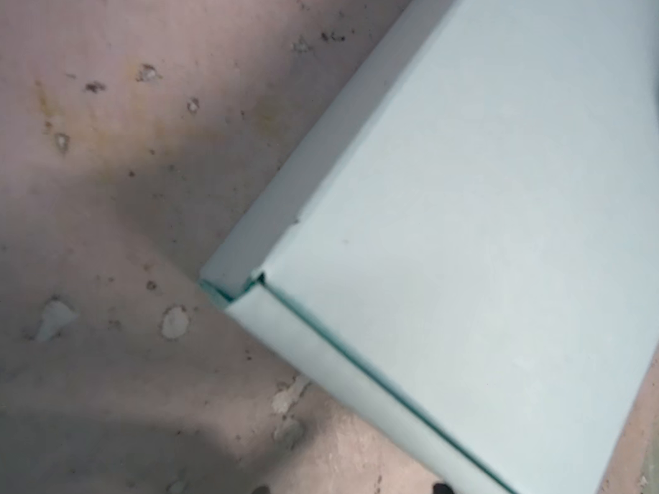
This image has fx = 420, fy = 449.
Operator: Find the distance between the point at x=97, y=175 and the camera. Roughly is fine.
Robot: 94 millimeters
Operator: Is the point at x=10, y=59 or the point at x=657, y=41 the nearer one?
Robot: the point at x=10, y=59
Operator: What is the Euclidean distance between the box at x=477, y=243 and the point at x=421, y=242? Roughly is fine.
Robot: 15 millimeters
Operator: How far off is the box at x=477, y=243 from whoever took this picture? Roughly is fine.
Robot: 89 millimeters
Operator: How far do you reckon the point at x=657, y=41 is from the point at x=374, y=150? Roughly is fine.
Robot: 100 millimeters
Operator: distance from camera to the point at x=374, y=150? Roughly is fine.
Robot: 78 millimeters
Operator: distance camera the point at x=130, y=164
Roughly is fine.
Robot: 96 millimeters
